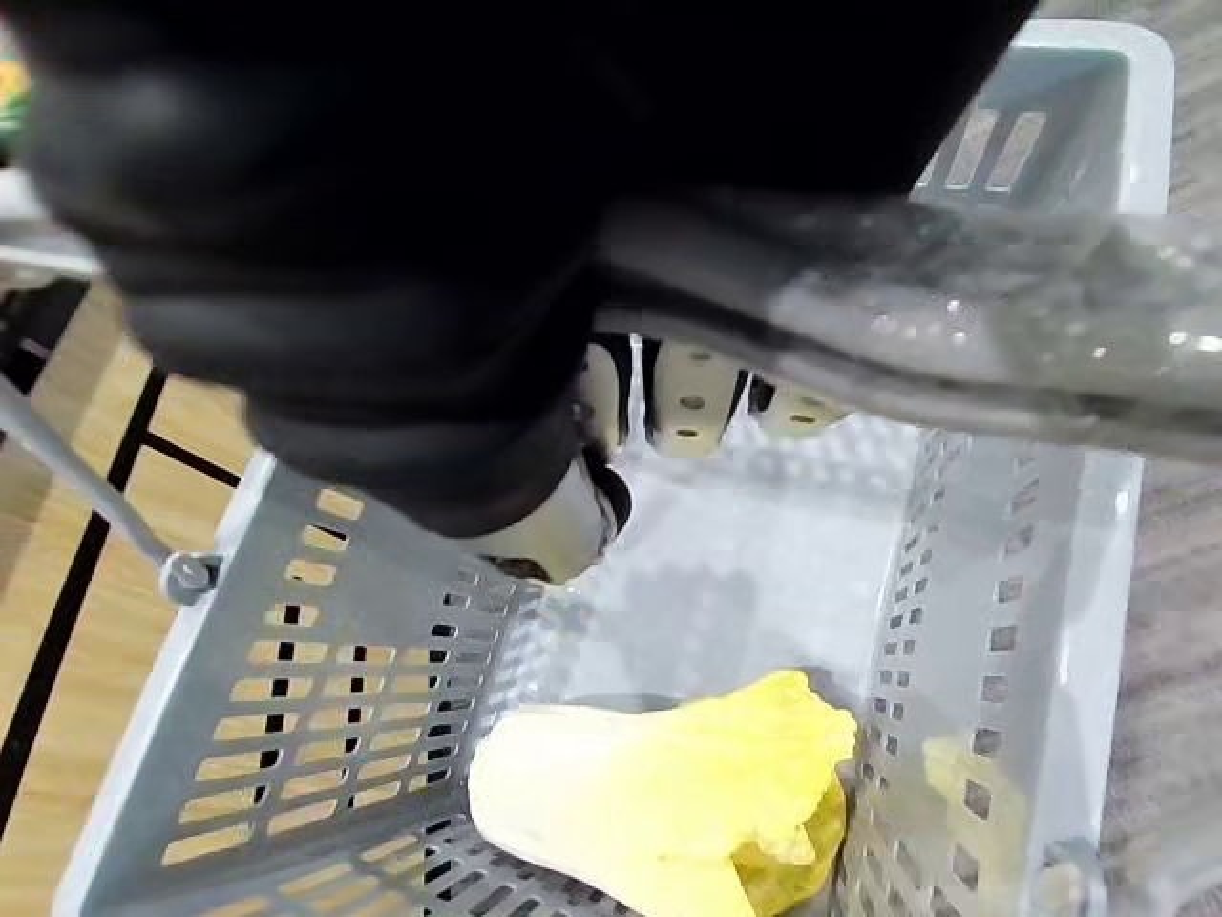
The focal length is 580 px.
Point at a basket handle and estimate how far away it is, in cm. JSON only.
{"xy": [915, 318], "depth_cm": 5.7}
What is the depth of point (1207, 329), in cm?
4.9
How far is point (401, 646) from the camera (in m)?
0.290
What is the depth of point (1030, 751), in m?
0.115
